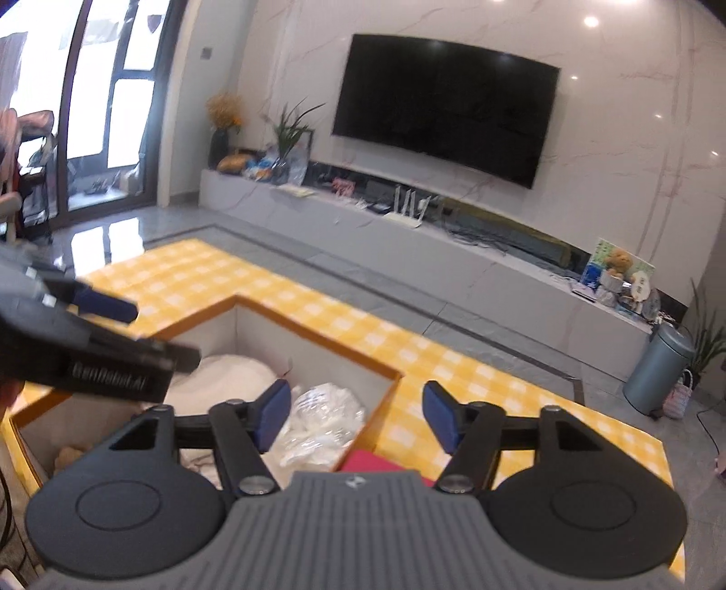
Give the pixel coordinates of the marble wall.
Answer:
[636, 135]

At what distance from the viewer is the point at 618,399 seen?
121.5 centimetres

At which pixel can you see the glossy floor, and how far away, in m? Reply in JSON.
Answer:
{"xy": [109, 236], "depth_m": 1.691}

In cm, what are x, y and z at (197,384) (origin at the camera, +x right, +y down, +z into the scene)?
(-16.6, 8.0, 31.8)

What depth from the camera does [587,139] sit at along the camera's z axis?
1281 mm

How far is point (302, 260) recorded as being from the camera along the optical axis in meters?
1.827

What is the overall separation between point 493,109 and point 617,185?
0.754m

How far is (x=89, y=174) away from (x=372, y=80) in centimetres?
250.3

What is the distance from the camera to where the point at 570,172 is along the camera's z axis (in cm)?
139.6

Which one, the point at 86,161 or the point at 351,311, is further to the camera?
the point at 86,161

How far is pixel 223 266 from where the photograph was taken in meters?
0.686

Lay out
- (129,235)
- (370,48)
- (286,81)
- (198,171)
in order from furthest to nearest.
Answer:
(198,171) > (286,81) > (129,235) > (370,48)

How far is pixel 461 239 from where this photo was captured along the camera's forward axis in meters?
1.706

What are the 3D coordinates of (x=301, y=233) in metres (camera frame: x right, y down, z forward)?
(-0.347, -0.440, 2.020)

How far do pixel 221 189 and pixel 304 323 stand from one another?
2.090 m

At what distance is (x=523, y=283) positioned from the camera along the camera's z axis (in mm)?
1496

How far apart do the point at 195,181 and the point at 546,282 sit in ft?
8.558

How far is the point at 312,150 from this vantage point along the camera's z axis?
2.073 metres

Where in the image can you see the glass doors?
(91, 104)

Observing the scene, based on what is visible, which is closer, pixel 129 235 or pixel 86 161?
pixel 129 235
